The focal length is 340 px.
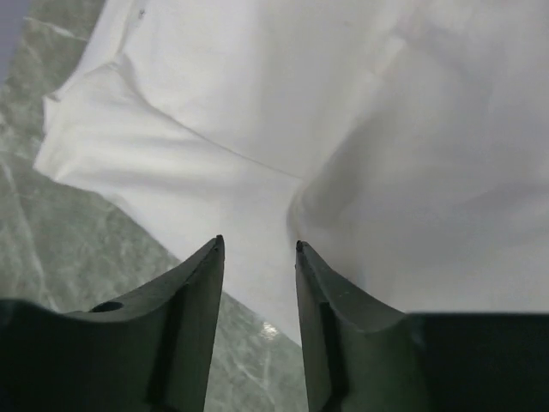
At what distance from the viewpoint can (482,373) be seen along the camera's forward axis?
30mm

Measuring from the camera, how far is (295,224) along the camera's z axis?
227mm

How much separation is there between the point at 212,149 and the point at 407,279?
0.158 meters

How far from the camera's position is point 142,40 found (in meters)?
0.258

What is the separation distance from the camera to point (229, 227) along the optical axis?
24.2 centimetres

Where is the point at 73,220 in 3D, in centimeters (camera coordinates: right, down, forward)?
(-17.4, 1.0, 28.9)

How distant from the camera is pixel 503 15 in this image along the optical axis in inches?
7.23

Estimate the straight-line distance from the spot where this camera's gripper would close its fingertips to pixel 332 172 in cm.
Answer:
9.1

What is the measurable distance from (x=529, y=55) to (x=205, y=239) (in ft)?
0.747

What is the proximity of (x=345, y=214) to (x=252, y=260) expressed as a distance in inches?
2.86

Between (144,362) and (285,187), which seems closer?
(144,362)

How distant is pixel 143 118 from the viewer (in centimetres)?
25.9

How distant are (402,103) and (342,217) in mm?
79

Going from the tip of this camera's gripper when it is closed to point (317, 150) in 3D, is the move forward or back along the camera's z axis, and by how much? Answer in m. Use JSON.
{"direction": "forward", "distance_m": 0.071}

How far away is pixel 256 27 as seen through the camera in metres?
0.229

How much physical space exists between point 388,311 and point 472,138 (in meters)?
0.159

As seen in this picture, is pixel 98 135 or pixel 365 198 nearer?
pixel 365 198

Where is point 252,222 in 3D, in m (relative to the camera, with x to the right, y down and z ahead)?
(-0.015, 0.010, 0.237)

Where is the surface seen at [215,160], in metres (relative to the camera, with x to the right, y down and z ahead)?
(-0.042, -0.034, 0.243)

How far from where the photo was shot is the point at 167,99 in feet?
0.831

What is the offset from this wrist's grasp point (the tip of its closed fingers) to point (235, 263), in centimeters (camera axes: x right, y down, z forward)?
(-2.1, 2.2, 9.3)

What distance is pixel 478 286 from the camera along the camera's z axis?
0.194 metres

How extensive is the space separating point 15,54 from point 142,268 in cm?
22.9

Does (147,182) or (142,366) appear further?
(147,182)

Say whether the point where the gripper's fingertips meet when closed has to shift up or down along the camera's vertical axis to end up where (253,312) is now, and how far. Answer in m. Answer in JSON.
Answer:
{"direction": "down", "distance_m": 0.057}

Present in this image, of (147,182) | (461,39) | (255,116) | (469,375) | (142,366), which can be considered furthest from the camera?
(147,182)

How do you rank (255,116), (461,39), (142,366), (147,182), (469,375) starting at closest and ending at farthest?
1. (469,375)
2. (142,366)
3. (461,39)
4. (255,116)
5. (147,182)
